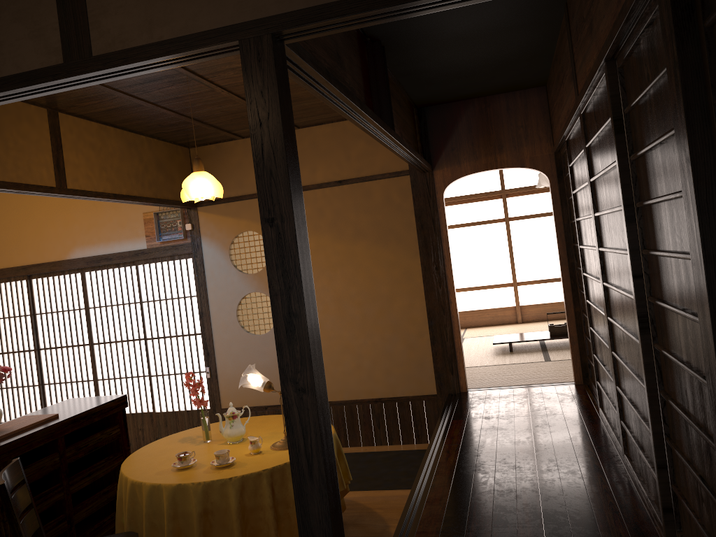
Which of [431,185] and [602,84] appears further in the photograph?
[431,185]

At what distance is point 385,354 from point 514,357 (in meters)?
1.89

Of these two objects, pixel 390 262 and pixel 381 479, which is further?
pixel 390 262

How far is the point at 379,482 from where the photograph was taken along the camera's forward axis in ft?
15.8

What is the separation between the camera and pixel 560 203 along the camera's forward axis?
5.32m

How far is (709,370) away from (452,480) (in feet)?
7.16

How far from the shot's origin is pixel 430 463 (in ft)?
12.6

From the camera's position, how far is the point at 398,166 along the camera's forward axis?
5.65 meters

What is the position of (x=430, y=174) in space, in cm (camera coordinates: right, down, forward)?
(65, -68, 558)

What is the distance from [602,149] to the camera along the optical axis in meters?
3.01

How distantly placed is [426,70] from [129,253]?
12.0 ft

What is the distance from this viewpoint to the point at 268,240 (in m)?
1.81

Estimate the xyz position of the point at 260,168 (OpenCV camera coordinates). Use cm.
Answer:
(-29, -24, 181)

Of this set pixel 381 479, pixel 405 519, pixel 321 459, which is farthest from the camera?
pixel 381 479

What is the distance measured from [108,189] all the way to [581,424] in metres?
3.88

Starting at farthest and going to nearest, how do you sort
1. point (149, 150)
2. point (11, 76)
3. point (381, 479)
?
1. point (149, 150)
2. point (381, 479)
3. point (11, 76)

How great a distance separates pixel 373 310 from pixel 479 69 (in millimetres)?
2342

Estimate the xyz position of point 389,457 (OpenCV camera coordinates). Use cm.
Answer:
(27, 179, 537)

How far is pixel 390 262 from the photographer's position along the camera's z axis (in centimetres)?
569

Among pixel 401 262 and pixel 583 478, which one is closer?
pixel 583 478

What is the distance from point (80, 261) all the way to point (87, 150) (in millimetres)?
2206

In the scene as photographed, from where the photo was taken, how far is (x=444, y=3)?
1734mm

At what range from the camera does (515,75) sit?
486 centimetres
